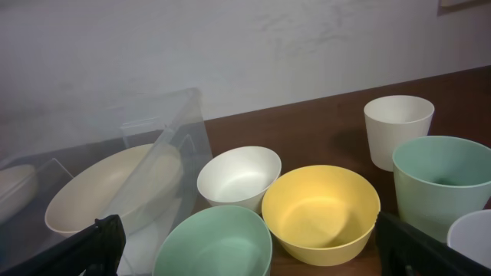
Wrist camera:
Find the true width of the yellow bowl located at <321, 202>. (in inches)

about 5 in

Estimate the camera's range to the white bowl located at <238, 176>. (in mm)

about 402 mm

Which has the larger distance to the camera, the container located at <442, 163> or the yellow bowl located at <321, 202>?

the yellow bowl

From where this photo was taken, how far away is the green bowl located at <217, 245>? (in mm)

about 296 mm

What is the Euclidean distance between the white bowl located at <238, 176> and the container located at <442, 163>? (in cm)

about 26 cm

